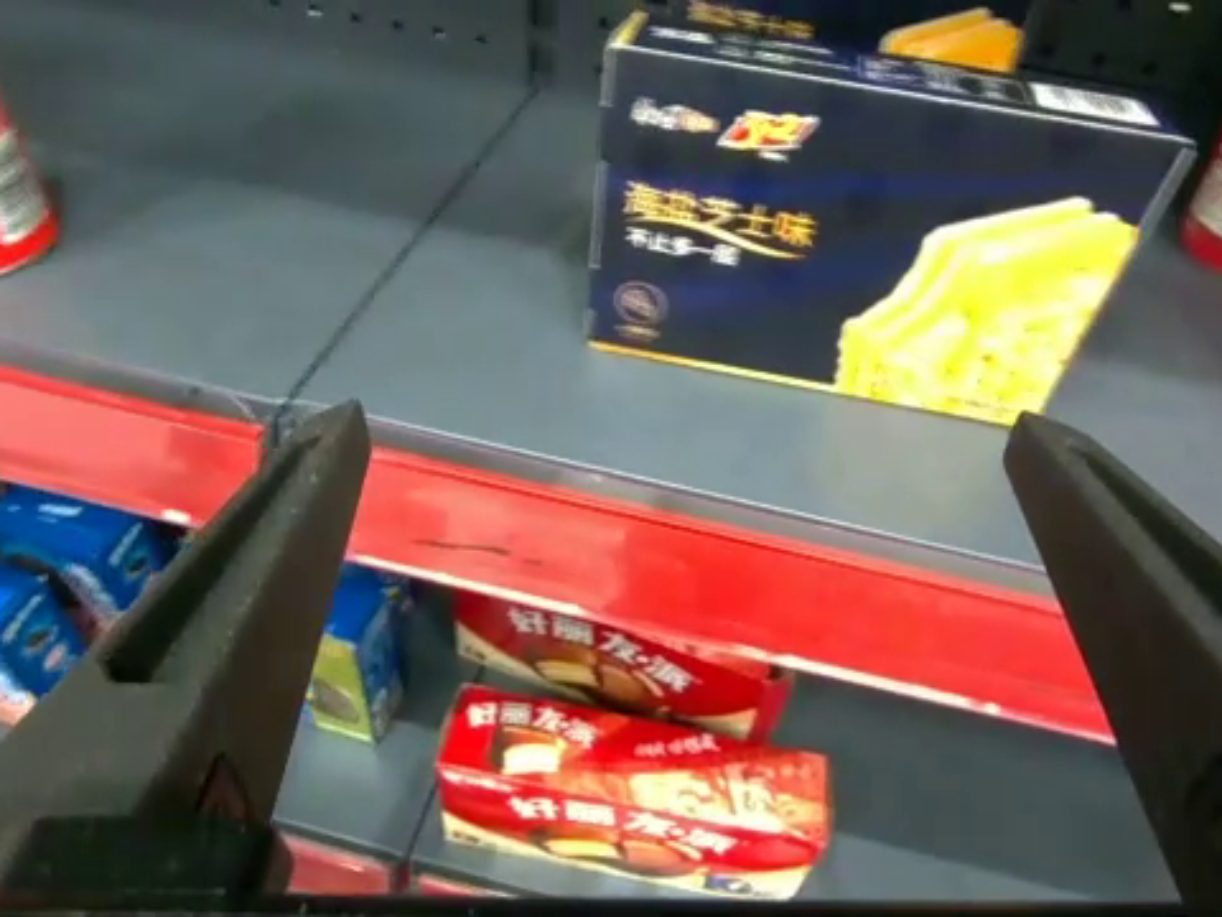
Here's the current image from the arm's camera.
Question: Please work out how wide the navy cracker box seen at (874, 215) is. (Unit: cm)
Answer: 11.2 cm.

